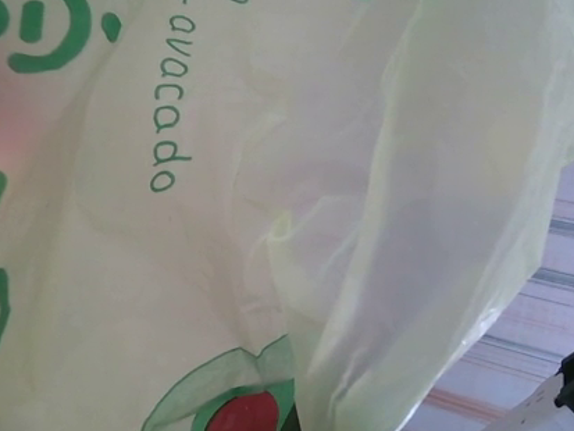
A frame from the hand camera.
> What's the distance to pixel (456, 409) from the camera position? A rough figure will do. Spell it out.
thirty-two inches
> Work out how far pixel (459, 392) is from pixel (456, 409). A rough figure will do. Spell it out.
one inch
> please estimate depth for pixel (538, 331)
A rough figure will do. Spell it out.
twenty-nine inches
